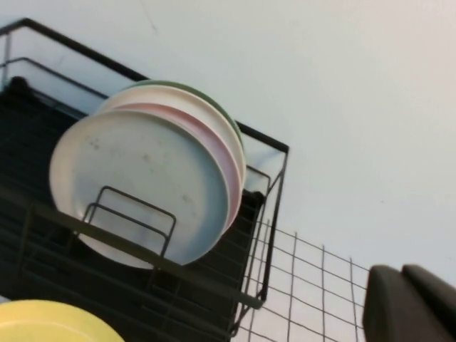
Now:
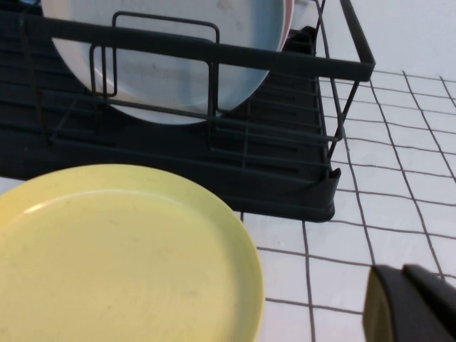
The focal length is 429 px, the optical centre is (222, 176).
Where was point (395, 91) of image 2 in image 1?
[310, 264]
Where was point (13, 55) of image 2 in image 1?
[14, 161]
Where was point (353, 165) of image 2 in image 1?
[252, 333]
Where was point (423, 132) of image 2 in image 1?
[317, 312]
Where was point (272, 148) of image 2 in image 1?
[192, 307]
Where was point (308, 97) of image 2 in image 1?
[238, 260]
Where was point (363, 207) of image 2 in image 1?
out of view
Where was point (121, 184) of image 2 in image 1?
[63, 319]
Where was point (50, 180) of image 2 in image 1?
[10, 306]
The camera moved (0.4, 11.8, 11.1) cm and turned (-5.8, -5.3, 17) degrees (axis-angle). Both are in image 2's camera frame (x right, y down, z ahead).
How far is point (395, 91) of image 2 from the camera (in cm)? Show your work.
In image 1: (310, 264)
Lens distortion: small
Corrected for the turn = (310, 264) rotated by (5.8, 5.3, -17) degrees = (366, 186)
Parallax in y = 186 - 91 = 95 px
Pixels from centre = 186 - 176 = 10 px
Depth = (focal length * move down - pixels from centre * move ahead) / parallax = (429 * 11.8 - 10 * 11.1) / 95 = (5062.2 - 111) / 95 = 4951.2 / 95 = 52.1 cm
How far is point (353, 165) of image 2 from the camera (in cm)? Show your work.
In image 1: (252, 333)
Lens distortion: small
Corrected for the turn = (252, 333) rotated by (5.8, 5.3, -17) degrees = (328, 267)
Parallax in y = 267 - 165 = 102 px
Pixels from centre = 267 - 176 = 91 px
Depth = (focal length * move down - pixels from centre * move ahead) / parallax = (429 * 11.8 - 91 * 11.1) / 102 = (5062.2 - 1010.1) / 102 = 4052.1 / 102 = 39.7 cm
